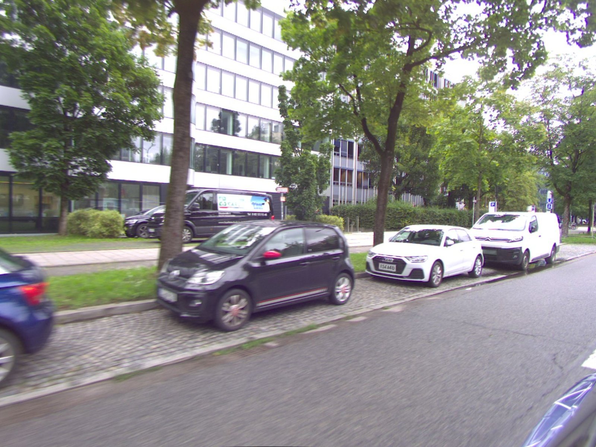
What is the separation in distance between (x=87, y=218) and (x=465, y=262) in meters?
16.2

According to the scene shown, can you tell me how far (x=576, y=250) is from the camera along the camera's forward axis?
20.5 metres

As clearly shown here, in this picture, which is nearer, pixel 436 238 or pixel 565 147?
pixel 436 238

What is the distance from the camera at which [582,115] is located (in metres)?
27.6

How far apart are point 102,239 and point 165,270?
37.4ft

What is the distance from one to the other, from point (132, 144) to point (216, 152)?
12322 millimetres

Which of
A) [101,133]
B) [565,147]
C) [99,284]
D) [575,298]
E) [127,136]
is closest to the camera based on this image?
[99,284]

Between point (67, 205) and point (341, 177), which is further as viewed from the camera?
point (341, 177)

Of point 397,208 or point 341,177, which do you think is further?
point 341,177

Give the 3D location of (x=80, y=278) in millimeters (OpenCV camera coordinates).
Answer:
(-4070, 1000, 6634)

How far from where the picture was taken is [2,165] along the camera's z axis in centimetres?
1869

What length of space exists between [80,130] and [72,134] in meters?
2.84

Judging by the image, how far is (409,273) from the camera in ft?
28.7

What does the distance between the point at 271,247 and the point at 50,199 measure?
2245 cm

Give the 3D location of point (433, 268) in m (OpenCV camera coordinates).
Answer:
(3.09, 0.98, 8.80)

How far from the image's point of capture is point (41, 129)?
15690 millimetres

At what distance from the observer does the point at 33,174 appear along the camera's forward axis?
16.4m

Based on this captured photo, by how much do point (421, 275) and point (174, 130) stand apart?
6167 millimetres

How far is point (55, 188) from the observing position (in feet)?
53.9

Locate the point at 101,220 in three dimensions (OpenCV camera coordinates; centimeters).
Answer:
(-870, -11, 1572)

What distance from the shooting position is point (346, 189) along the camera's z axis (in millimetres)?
42130

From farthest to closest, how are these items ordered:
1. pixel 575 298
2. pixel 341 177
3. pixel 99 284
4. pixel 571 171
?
pixel 341 177
pixel 571 171
pixel 575 298
pixel 99 284

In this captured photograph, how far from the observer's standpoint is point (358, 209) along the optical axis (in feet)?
120
